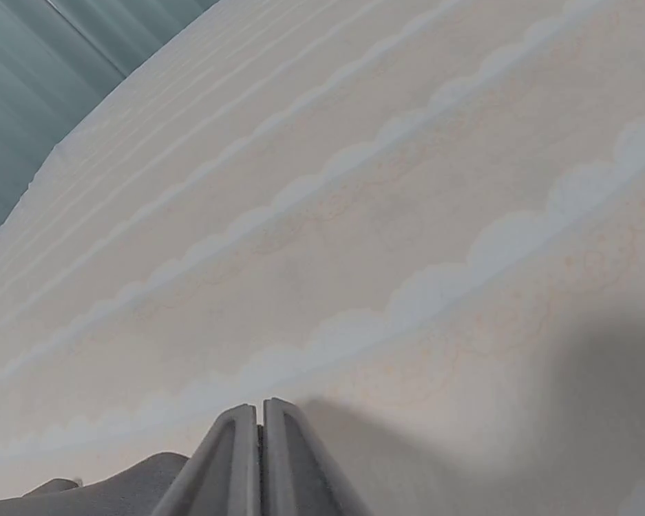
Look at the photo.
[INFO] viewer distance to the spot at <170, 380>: 0.137 metres.
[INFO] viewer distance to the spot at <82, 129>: 0.821 metres.
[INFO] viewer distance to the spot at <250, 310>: 0.137 metres.
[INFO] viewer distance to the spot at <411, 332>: 0.103 metres.
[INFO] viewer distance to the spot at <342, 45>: 0.229 metres.
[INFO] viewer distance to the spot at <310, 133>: 0.185 metres.
